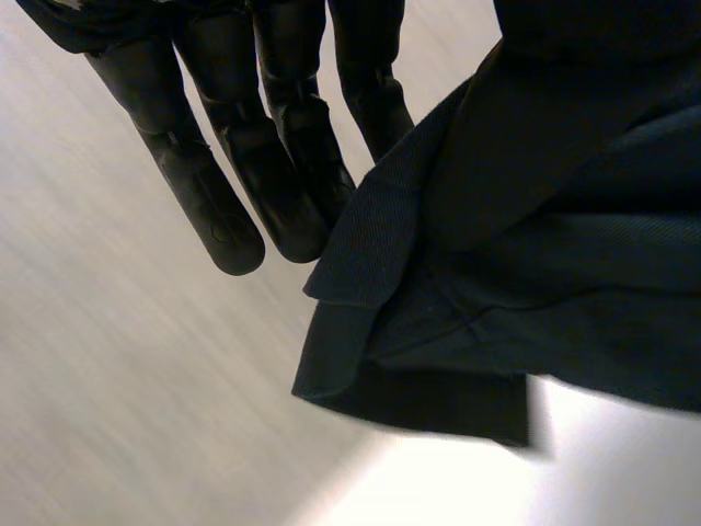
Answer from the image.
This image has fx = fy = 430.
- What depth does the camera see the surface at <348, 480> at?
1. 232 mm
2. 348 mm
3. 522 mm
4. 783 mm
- 3
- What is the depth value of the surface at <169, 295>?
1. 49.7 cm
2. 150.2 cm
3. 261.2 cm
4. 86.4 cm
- 1
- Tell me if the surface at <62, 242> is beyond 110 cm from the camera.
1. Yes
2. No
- 2
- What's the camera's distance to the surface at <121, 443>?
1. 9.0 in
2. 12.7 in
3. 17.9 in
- 3
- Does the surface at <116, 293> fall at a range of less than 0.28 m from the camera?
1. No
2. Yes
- 1
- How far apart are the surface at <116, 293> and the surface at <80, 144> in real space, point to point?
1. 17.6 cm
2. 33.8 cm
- 1
